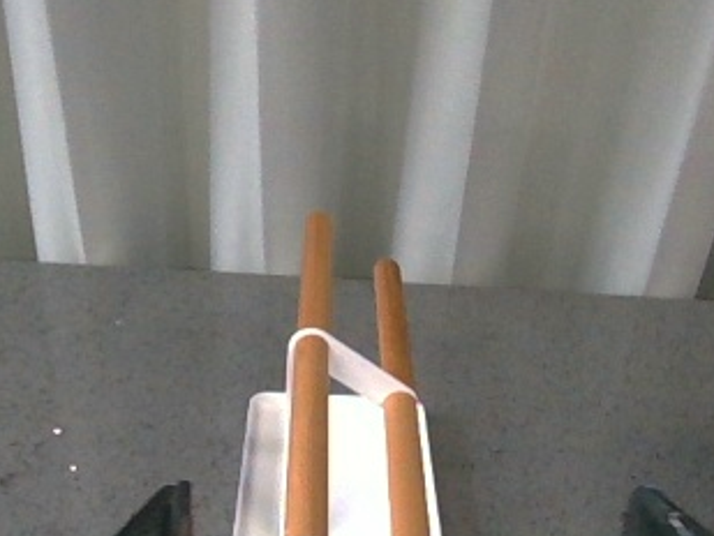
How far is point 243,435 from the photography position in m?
0.544

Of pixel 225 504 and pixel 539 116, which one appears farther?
pixel 539 116

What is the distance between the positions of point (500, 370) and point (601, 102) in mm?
213

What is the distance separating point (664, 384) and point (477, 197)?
190 millimetres

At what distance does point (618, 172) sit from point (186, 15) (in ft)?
1.115

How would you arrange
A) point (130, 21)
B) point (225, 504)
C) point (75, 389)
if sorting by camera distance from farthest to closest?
point (130, 21) → point (75, 389) → point (225, 504)

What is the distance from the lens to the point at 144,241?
2.455 feet

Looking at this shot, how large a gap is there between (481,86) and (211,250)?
25.5 cm

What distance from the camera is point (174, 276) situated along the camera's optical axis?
28.36 inches

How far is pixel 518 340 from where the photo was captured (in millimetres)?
667

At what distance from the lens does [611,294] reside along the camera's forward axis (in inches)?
29.20

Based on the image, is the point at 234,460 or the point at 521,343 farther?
the point at 521,343

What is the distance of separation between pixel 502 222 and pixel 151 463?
1.115ft

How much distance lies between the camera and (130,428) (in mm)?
544

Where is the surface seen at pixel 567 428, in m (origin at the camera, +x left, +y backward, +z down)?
(-0.131, -0.575, 0.100)

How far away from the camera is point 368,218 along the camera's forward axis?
2.432ft

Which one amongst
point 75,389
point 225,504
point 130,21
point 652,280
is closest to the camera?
point 225,504

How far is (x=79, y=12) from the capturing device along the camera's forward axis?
0.630m

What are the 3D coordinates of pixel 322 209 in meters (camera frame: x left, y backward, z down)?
(0.028, -0.724, -0.045)

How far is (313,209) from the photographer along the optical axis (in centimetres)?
71.9

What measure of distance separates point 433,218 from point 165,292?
212 millimetres

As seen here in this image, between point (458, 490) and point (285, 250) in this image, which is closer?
point (458, 490)

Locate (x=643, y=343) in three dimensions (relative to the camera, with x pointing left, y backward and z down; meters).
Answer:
(-0.207, -0.676, 0.055)
